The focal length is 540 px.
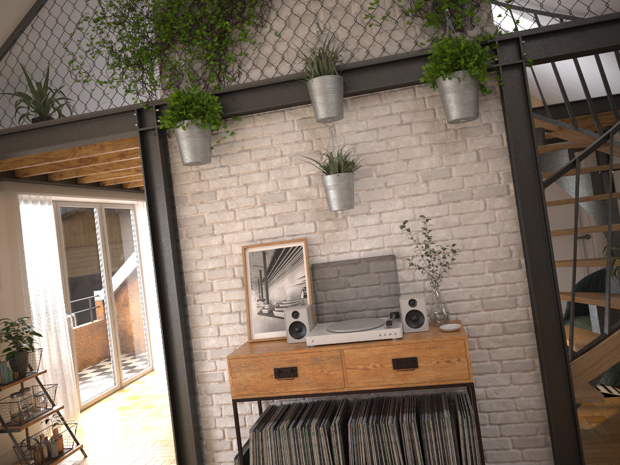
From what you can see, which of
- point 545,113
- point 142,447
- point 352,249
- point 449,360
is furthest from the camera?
point 545,113

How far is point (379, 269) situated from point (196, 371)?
134 cm

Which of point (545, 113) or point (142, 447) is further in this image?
point (545, 113)

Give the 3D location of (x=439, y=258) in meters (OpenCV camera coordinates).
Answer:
(0.75, 0.29, 3.13)

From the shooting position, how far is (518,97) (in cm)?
302

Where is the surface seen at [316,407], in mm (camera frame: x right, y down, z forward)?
(40, 1143, 3105)

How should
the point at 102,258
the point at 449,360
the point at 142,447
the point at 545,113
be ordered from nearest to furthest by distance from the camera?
the point at 449,360 → the point at 142,447 → the point at 545,113 → the point at 102,258

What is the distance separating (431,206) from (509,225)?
0.45 metres

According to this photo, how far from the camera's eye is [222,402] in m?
3.38

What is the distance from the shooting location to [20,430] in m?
3.91

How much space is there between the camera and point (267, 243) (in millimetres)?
3276

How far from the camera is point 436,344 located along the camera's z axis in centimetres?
268

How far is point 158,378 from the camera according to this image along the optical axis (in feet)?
22.0

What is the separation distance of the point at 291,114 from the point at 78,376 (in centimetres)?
409

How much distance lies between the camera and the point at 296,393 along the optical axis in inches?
111

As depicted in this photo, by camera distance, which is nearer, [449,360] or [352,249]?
[449,360]

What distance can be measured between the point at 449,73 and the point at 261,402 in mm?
2219

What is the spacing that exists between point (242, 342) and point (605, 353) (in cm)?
212

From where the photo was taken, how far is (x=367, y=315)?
10.4 ft

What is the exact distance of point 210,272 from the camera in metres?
3.40

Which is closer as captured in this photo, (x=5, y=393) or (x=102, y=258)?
(x=5, y=393)

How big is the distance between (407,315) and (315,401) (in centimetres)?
82

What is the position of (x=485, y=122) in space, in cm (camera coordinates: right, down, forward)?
(101, -50, 309)
